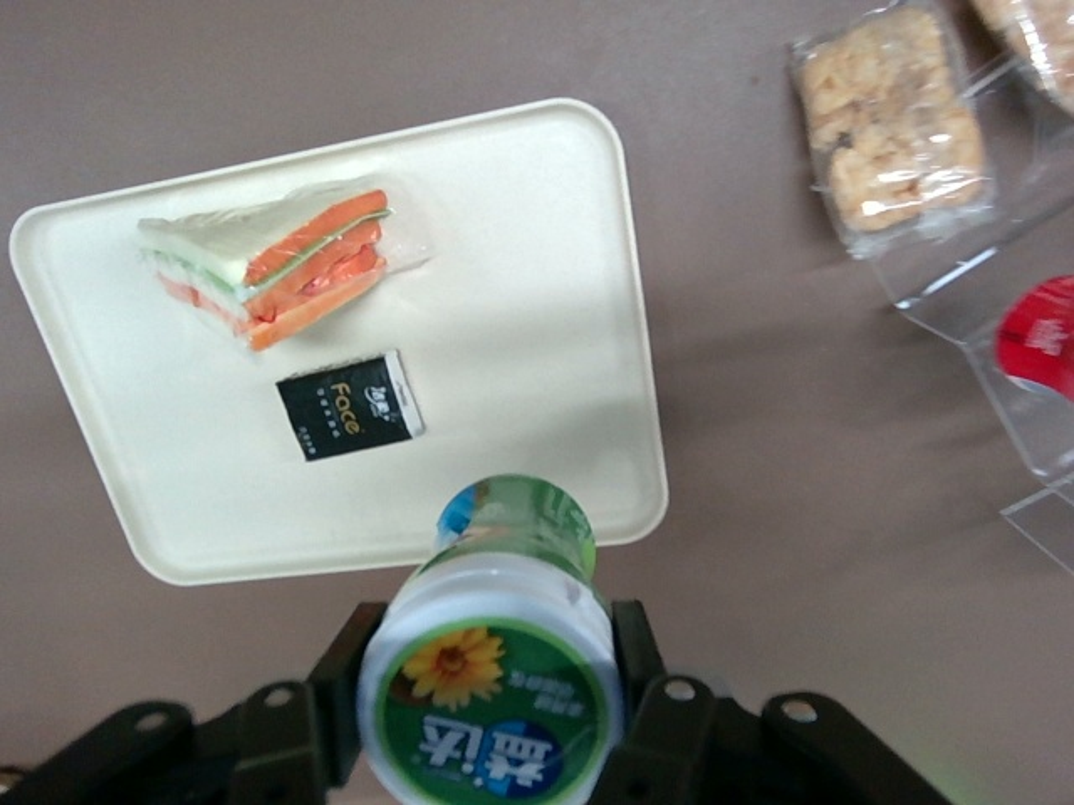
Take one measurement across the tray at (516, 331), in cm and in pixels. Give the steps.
True size ≈ 27.1 cm
Edges: (305, 150), (392, 564)
Size in the image = sqrt((392 - 305)^2 + (564 - 150)^2) = 423 px
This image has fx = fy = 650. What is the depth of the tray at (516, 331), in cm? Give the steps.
Depth = focal length * true size / size in the image = 650 * 27.1 / 423 = 41.6 cm
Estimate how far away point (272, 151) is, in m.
0.37
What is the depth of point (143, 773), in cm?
9.2
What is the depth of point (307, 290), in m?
0.33
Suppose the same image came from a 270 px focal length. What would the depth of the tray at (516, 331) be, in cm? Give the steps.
Depth = focal length * true size / size in the image = 270 * 27.1 / 423 = 17.3 cm
